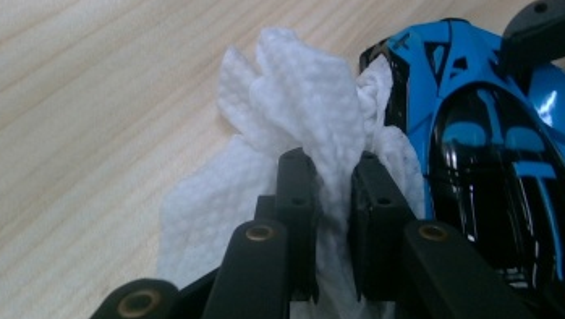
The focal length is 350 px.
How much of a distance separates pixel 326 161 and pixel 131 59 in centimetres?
8.0

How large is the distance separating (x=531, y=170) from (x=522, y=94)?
31 millimetres

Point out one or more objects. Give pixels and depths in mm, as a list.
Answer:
- car [509,148]: 96 mm
- crumpled white wipe [306,91]: 91 mm

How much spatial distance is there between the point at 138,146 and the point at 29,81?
4.1cm

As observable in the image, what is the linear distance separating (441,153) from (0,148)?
12.9cm

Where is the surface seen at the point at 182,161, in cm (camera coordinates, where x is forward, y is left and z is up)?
(11.3, 3.2, 0.0)

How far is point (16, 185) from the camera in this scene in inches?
4.13

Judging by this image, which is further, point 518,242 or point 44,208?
point 44,208

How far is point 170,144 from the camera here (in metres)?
0.114

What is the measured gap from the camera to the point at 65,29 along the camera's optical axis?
0.121m

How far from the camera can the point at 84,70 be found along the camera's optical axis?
11.8cm

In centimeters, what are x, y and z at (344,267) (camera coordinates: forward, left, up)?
(8.4, -1.5, -2.6)

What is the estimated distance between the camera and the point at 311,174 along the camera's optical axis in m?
0.085

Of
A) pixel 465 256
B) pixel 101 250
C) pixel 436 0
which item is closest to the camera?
pixel 465 256

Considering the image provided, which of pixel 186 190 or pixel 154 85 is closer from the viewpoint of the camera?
pixel 186 190

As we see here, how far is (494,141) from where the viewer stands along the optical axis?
3.83 inches

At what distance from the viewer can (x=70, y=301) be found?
9.8cm

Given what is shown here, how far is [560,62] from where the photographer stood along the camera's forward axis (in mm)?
144
